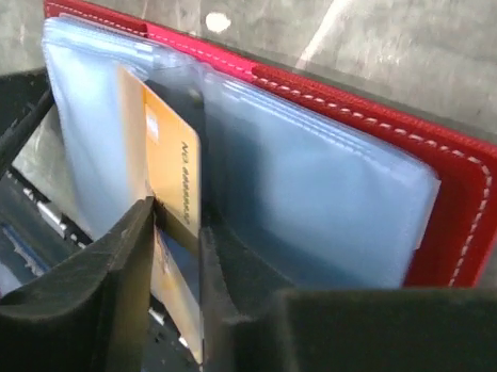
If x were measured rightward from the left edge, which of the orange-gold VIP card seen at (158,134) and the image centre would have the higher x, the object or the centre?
the centre
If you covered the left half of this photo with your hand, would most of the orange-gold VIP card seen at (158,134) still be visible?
no
